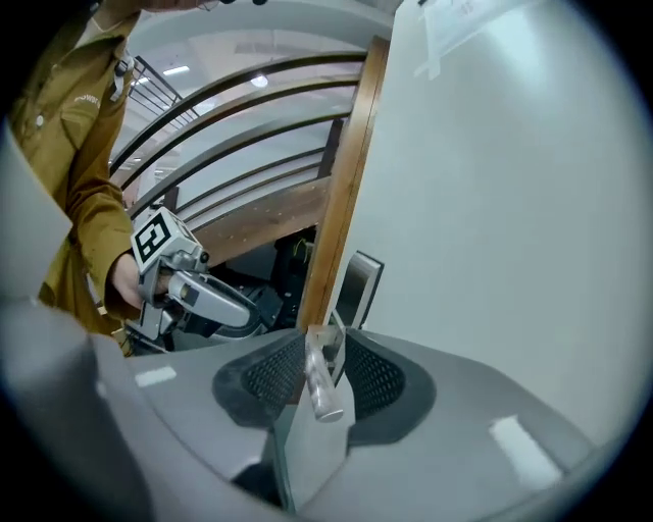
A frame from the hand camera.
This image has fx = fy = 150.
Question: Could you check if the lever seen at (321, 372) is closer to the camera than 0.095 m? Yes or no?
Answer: No.

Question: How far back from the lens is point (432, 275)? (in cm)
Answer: About 10.9 cm from the camera.

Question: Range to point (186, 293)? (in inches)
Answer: Approximately 5.3 in.

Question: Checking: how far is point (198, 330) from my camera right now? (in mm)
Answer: It's roughly 171 mm from the lens.

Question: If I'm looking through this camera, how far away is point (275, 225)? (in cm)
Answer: Around 69.9 cm.

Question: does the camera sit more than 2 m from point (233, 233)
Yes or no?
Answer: No.

